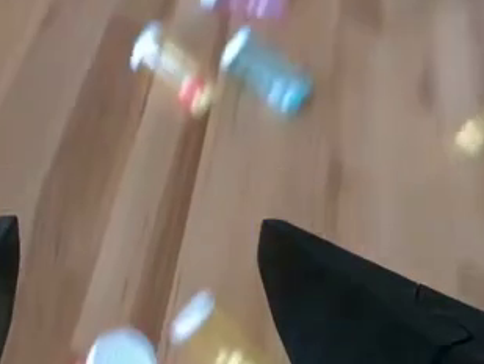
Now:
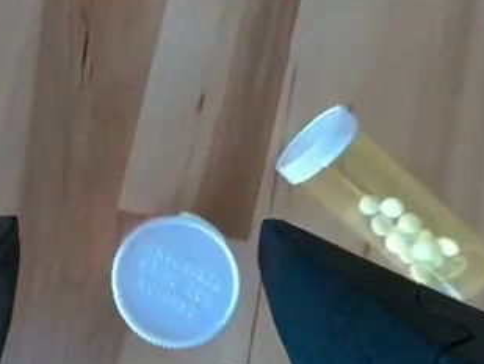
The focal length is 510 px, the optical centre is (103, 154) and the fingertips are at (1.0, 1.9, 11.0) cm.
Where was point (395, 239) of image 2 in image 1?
out of view
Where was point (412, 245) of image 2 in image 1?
out of view
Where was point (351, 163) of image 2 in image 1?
[213, 327]
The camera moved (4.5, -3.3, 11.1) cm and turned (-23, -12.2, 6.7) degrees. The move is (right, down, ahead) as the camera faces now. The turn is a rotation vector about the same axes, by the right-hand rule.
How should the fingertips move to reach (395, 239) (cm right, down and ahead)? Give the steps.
Match in image 1: out of view, so can't triangulate
Estimated depth: about 17.5 cm
Right of the camera = (x - centre x) * depth / focal length = (395 - 103) * 17.5 / 510 = 10.0 cm
Down from the camera = (y - centre y) * depth / focal length = (239 - 154) * 17.5 / 510 = 2.9 cm
From the fingertips = (right, down, depth) - fingertips = (10.0, 2.9, 17.5) - (1.0, 1.9, 11.0) = (9.0, 1.0, 6.5) cm
If I closed now, would that point be between the fingertips? no
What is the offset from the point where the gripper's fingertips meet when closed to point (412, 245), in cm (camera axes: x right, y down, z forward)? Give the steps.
Match in image 1: out of view, so can't triangulate
Estimated depth: about 17.2 cm
Right of the camera: about 10.6 cm
Down from the camera: about 3.1 cm
From the fingertips = (right, down, depth) - fingertips = (10.6, 3.1, 17.2) - (1.0, 1.9, 11.0) = (9.6, 1.2, 6.2) cm
If I closed now, would that point be between the fingertips? no
